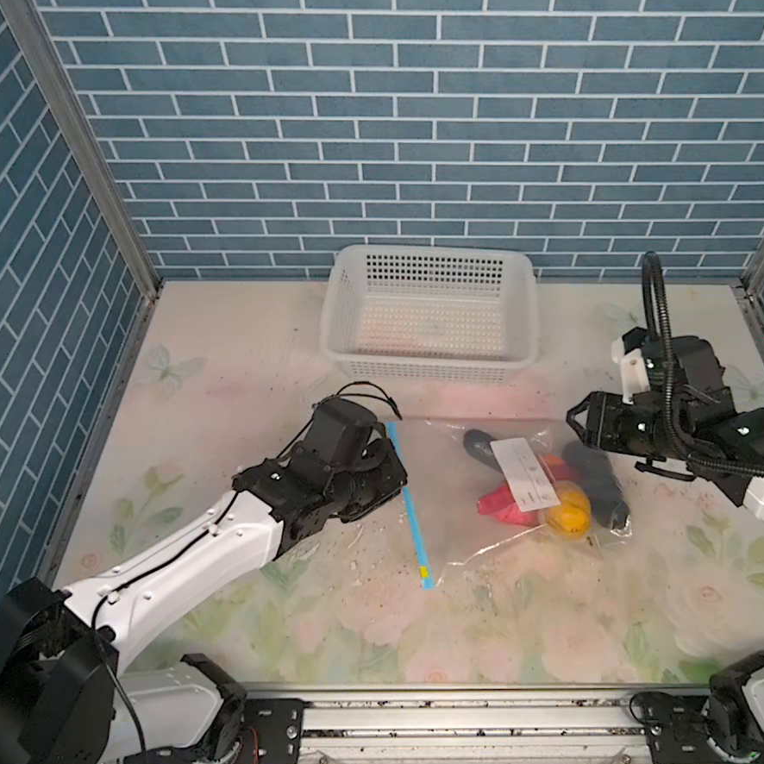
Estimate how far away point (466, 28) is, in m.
0.895
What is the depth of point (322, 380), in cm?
108.0
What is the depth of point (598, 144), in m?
1.038
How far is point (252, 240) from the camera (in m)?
1.199
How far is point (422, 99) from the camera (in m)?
0.975
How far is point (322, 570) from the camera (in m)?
0.881
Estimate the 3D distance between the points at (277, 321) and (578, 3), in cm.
72.0
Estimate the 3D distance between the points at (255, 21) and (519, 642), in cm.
91.5
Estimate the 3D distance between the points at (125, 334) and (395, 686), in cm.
80.3
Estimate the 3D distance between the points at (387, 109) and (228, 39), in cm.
24.7
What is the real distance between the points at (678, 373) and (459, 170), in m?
0.591
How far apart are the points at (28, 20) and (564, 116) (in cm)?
77.3
